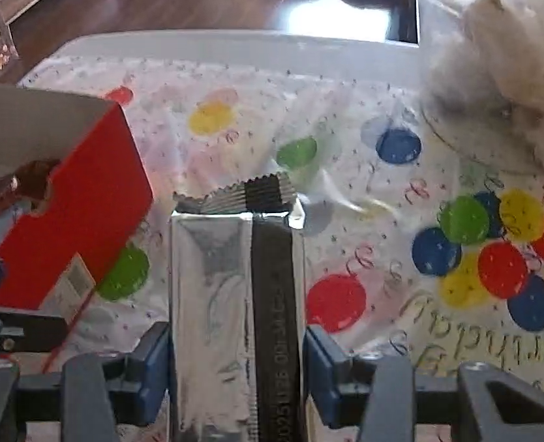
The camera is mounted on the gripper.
**Question:** Which object lies further away from the lens, the spot at pixel (235, 275) or the spot at pixel (511, 213)?
**Answer:** the spot at pixel (511, 213)

**Question:** please estimate depth for the silver packet
In m, please.
**Answer:** 0.134 m

**Question:** Locate the table with one point.
**Answer:** (198, 42)

**Question:** How far does the camera sit from the spot at pixel (500, 178)? In m, please.
**Answer:** 0.407 m

